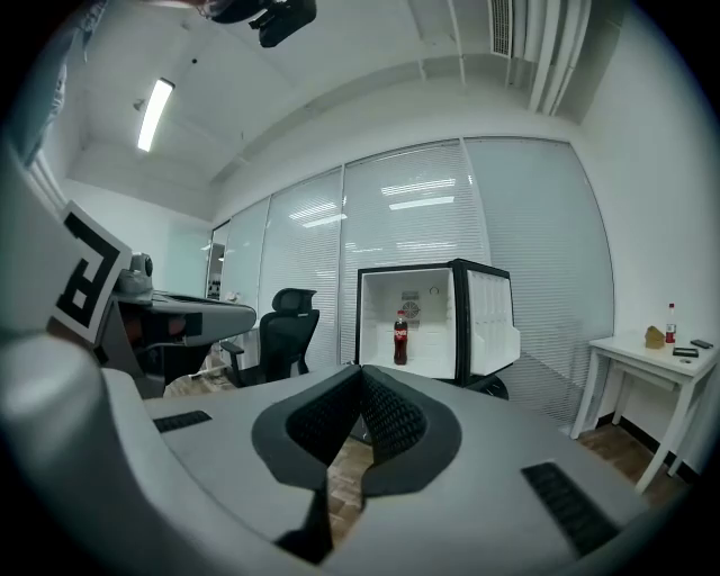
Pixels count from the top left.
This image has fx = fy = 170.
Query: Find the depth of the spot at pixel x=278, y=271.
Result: around 5.5 feet
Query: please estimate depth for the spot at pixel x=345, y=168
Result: around 4.9 feet
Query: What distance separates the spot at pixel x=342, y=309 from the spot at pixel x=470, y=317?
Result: around 3.1 feet
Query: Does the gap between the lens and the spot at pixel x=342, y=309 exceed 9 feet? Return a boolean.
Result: false
